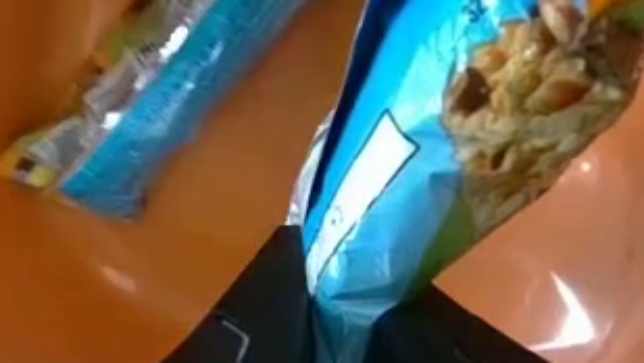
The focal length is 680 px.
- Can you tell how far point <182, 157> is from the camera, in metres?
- About 0.162 metres.
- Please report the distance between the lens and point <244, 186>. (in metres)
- About 0.170 metres.
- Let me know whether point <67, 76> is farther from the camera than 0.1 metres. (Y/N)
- Y.
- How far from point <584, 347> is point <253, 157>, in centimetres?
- About 9.0 centimetres.
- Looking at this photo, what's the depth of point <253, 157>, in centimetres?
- About 16.7 centimetres.
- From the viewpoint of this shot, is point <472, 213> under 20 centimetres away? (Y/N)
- Y.
